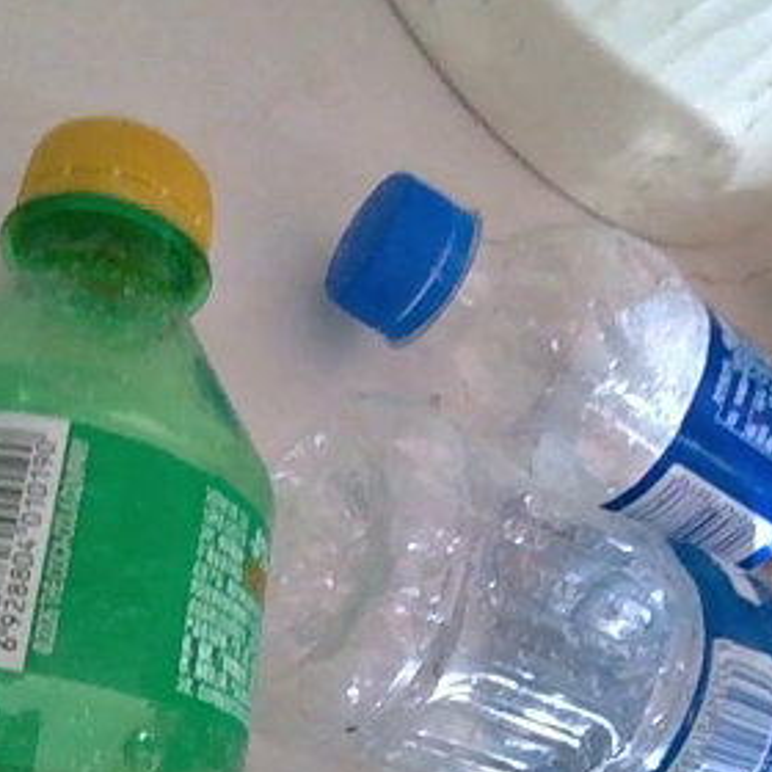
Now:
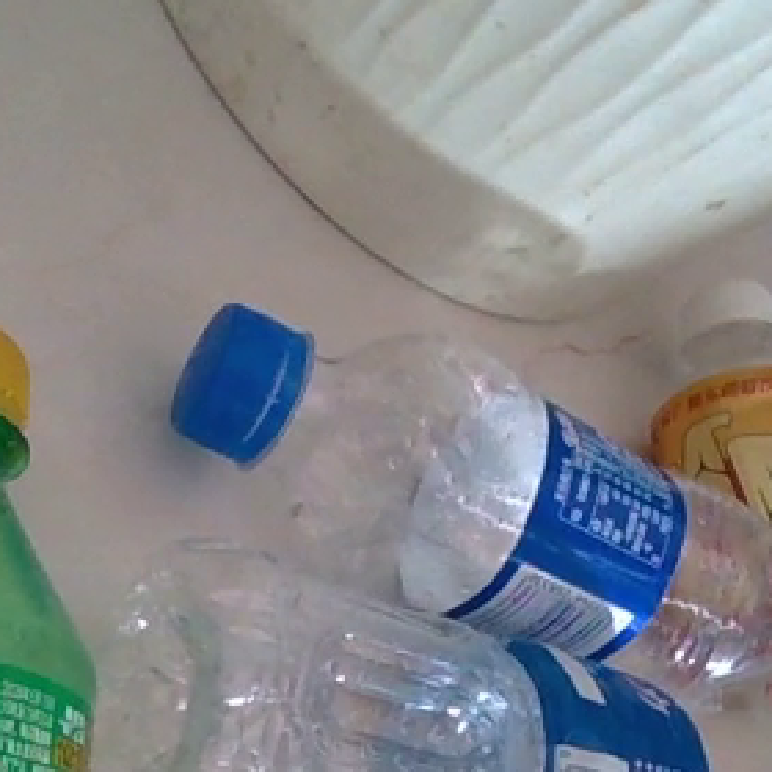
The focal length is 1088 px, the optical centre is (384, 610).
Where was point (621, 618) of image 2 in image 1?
[765, 532]
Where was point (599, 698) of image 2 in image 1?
[755, 600]
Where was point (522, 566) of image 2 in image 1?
[674, 466]
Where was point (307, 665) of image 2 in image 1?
[488, 520]
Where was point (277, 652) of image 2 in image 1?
[459, 503]
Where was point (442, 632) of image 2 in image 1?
[607, 513]
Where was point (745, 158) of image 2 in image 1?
out of view
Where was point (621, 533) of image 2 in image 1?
out of view
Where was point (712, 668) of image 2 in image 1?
out of view
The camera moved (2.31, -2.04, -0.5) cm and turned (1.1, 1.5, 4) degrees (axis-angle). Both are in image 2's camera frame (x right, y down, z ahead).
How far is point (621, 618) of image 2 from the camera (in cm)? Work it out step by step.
Match in image 1: (765, 532)
Lens distortion: small
Corrected for the turn = (765, 532) rotated by (-1.1, -1.5, -4) degrees = (727, 528)
Disparity in x = 727 - 621 = 106 px
Pixels from centre = 727 - 384 = 343 px
Depth = (focal length * move right - pixels from centre * move ahead) / disparity = (1088 * 2.31 - 343 * (-0.5)) / 106 = (2513.28 - (-171.5)) / 106 = 2684.78 / 106 = 25.3 cm
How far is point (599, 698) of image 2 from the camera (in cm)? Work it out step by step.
Match in image 1: (755, 600)
Lens distortion: small
Corrected for the turn = (755, 600) rotated by (-1.1, -1.5, -4) degrees = (723, 596)
Disparity in x = 723 - 599 = 124 px
Pixels from centre = 723 - 384 = 339 px
Depth = (focal length * move right - pixels from centre * move ahead) / disparity = (1088 * 2.31 - 339 * (-0.5)) / 124 = (2513.28 - (-169.5)) / 124 = 2682.78 / 124 = 21.6 cm
